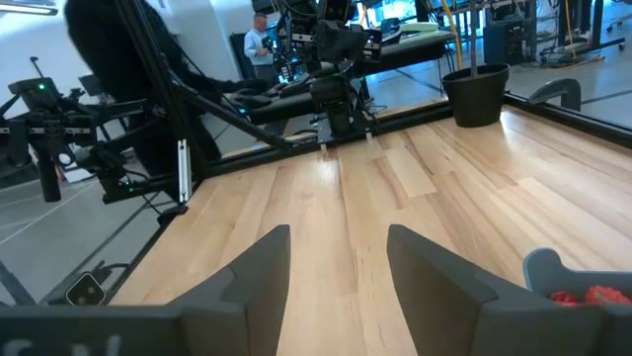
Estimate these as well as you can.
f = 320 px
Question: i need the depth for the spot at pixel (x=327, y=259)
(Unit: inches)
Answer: 15.2 inches

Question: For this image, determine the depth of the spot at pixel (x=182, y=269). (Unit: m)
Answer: 0.454 meters

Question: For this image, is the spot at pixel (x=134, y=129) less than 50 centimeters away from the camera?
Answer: No

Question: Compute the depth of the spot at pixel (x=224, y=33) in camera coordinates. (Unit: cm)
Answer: 526.6 centimeters

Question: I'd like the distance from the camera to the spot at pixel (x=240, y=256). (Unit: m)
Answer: 0.080 meters

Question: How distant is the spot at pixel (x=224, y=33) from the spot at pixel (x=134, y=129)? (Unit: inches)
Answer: 202.3 inches

